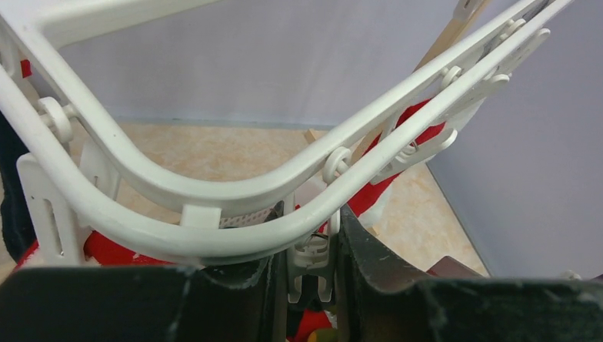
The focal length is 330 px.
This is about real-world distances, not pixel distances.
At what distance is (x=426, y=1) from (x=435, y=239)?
482 millimetres

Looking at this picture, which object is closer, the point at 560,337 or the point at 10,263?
the point at 560,337

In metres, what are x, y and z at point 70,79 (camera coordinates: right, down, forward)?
(-0.065, -0.026, 0.094)

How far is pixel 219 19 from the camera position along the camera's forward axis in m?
0.539

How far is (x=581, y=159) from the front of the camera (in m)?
0.609

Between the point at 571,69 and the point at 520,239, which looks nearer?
the point at 571,69

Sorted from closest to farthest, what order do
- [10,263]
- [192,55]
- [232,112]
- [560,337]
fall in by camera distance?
[560,337], [10,263], [192,55], [232,112]

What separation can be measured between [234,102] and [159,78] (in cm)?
14.8

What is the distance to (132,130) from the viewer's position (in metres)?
0.600

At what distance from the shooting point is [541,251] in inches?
26.53

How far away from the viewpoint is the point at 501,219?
75.0 centimetres

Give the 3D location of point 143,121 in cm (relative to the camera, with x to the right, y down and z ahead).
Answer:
(-29.2, -9.2, 62.1)

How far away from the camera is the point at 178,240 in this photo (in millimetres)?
75

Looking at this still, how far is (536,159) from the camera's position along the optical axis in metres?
0.679

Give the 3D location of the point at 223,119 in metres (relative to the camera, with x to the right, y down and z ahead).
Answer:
(-0.161, -0.106, 0.693)

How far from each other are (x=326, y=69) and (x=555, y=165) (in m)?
0.504

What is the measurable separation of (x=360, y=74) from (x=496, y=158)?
37.5 centimetres

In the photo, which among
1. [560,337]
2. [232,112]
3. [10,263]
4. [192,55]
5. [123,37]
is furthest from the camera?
[232,112]

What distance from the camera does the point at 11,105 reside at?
0.284 ft

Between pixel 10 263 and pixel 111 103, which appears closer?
pixel 10 263

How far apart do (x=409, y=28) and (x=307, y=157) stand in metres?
0.659

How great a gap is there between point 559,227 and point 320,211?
76.3 cm

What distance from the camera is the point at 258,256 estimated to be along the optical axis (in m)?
0.083
